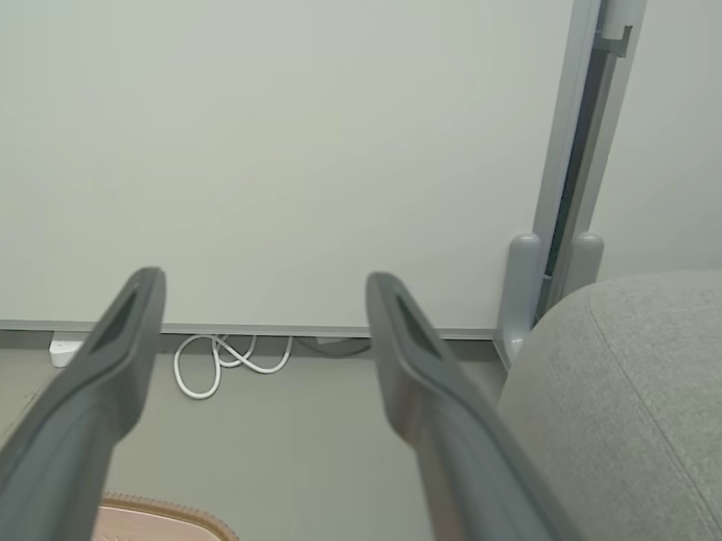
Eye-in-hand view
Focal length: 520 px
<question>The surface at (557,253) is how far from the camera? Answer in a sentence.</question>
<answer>From the viewpoint of this photo, the surface at (557,253) is 774 millimeters away.</answer>
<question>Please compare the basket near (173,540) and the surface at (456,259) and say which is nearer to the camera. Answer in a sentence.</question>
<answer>When the basket near (173,540) and the surface at (456,259) are compared by distance to the camera, the closer is the basket near (173,540).</answer>
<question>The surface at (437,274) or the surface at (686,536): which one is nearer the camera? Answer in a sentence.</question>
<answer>Out of the surface at (437,274) and the surface at (686,536), closest to the camera is the surface at (686,536).</answer>
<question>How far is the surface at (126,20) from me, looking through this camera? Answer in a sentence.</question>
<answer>From the lens, the surface at (126,20) is about 575 millimeters away.</answer>
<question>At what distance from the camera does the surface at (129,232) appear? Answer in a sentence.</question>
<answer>From the viewpoint of this photo, the surface at (129,232) is 721 millimeters away.</answer>
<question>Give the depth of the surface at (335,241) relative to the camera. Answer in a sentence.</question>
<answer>The surface at (335,241) has a depth from the camera of 740 millimeters.</answer>
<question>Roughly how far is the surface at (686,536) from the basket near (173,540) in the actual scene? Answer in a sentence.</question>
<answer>The direct distance between the surface at (686,536) and the basket near (173,540) works out to 398 millimeters.</answer>
